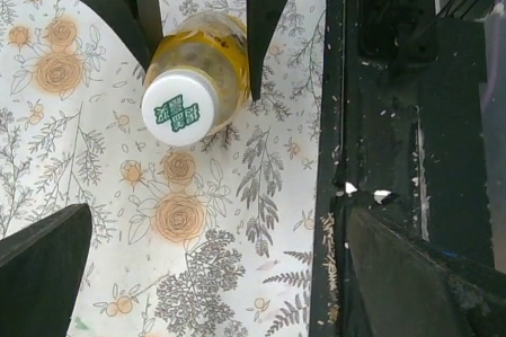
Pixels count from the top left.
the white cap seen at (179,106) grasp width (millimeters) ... 30
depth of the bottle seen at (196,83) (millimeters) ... 168
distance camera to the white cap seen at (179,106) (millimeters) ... 171
